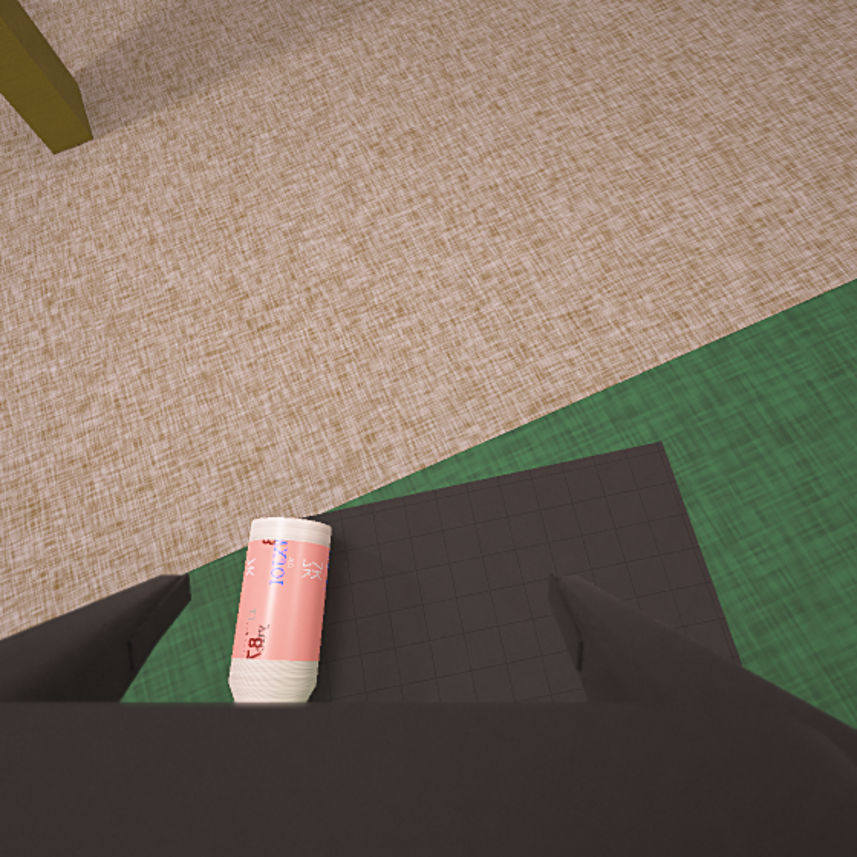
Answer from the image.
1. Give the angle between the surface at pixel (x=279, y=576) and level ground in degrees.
10
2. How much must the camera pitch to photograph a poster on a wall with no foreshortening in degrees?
69
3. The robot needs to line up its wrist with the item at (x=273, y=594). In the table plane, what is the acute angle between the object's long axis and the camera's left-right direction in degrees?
88
